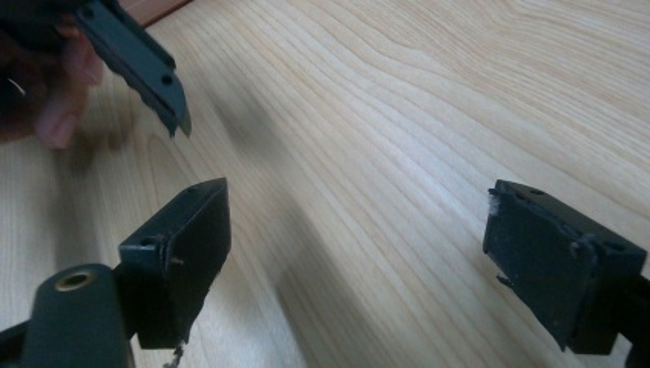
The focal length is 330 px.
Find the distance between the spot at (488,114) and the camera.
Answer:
The spot at (488,114) sits about 5.2 inches away.
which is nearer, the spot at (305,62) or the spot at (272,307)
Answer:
The spot at (272,307).
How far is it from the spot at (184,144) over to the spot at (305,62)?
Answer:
approx 2.9 inches
